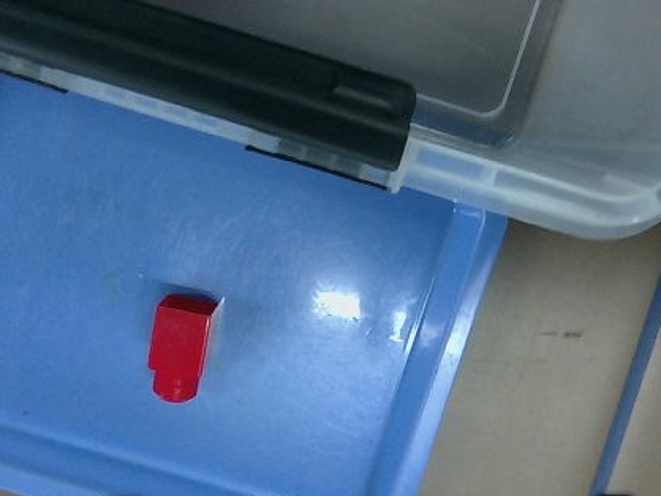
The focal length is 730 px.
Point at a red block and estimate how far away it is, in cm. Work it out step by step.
Pixel: (182, 319)
Edges: (166, 401), (189, 296)
Size in pixels = √((189 − 166)² + (401 − 296)²) = 107 px
Real size ≈ 6.1 cm
Distance from the camera = focal length × real size ÷ size in pixels = 730 × 6.1 ÷ 107 = 41.6 cm
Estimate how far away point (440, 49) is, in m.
0.410
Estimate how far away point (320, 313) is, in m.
0.437
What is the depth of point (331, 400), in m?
0.445
